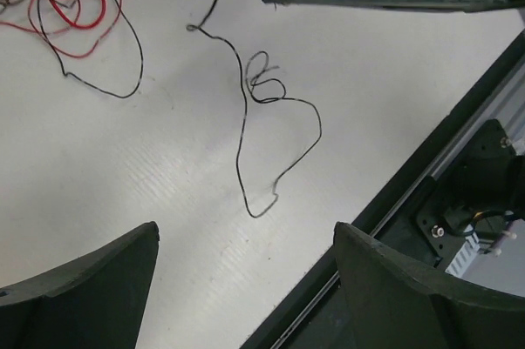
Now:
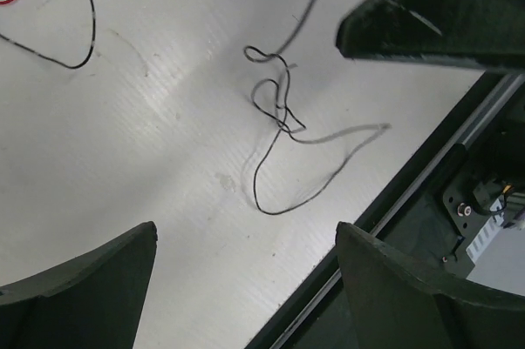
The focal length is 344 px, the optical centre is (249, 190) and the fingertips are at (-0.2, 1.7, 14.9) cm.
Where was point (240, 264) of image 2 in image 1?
[240, 264]
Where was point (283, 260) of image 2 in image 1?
[278, 264]
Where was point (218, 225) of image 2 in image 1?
[222, 228]
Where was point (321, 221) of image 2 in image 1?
[309, 231]
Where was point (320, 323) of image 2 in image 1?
[311, 328]
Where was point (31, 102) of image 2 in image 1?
[91, 122]
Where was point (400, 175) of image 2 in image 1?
[378, 200]
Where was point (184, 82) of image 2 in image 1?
[199, 112]
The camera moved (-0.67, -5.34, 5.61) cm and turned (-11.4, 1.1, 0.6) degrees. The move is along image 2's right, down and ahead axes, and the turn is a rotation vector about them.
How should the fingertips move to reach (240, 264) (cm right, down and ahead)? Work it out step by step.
Same point in image 1: (240, 264)
Lens distortion: small
With the camera's turn undone = (240, 264) rotated by (11.4, -1.1, -0.6) degrees = (234, 195)
Shift in y = 195 − 264 = -69 px
Pixels from centre = 195 − 190 = 5 px
Depth = (focal length × move down − pixels from centre × move ahead) / shift = (344 × (-5.34) − 5 × 5.61) / (-69) = (-1836.96 − 28.05) / (-69) = -1865.01 / (-69) = 27.0 cm
Right of the camera = (x − centre x) × depth / focal length = (240 − 249) × 27.0 / 344 = -0.7 cm
Down from the camera = (y − centre y) × depth / focal length = (264 − 190) × 27.0 / 344 = 5.8 cm
From the fingertips = (right, down, depth) − fingertips = (-0.7, 5.8, 27.0) − (-0.2, 1.7, 14.9) = (-0.5, 4.1, 12.1) cm
Between the fingers? no
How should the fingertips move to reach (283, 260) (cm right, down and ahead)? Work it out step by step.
Same point in image 1: (278, 264)
Lens distortion: small
With the camera's turn undone = (278, 264) rotated by (11.4, -1.1, -0.6) degrees = (271, 194)
Shift in y = 194 − 260 = -66 px
Pixels from centre = 194 − 190 = 4 px
Depth = (focal length × move down − pixels from centre × move ahead) / shift = (344 × (-5.34) − 4 × 5.61) / (-66) = (-1836.96 − 22.44) / (-66) = -1859.4 / (-66) = 28.2 cm
Right of the camera = (x − centre x) × depth / focal length = (283 − 249) × 28.2 / 344 = 2.8 cm
Down from the camera = (y − centre y) × depth / focal length = (260 − 190) × 28.2 / 344 = 5.7 cm
From the fingertips = (right, down, depth) − fingertips = (2.8, 5.7, 28.2) − (-0.2, 1.7, 14.9) = (3.0, 4.0, 13.3) cm
Between the fingers? no
